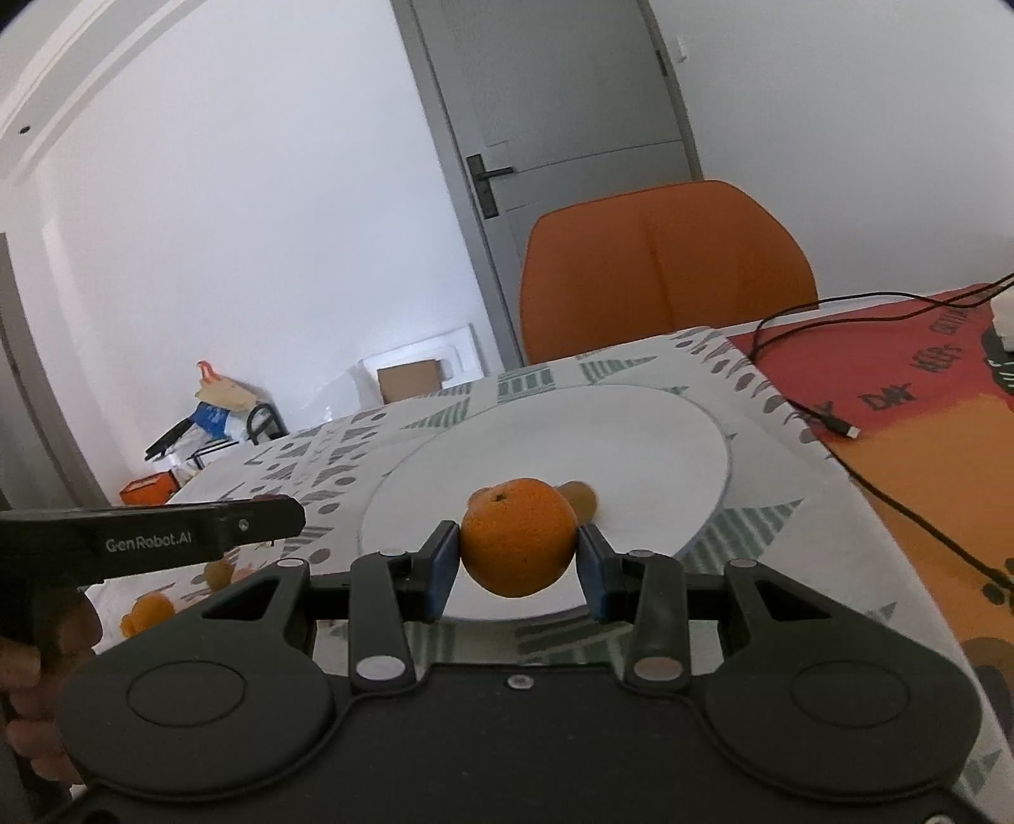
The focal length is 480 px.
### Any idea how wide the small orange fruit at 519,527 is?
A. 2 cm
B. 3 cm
B.

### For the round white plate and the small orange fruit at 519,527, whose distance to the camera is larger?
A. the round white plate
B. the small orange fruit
A.

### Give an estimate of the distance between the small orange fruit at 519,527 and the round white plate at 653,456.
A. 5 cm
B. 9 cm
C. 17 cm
C.

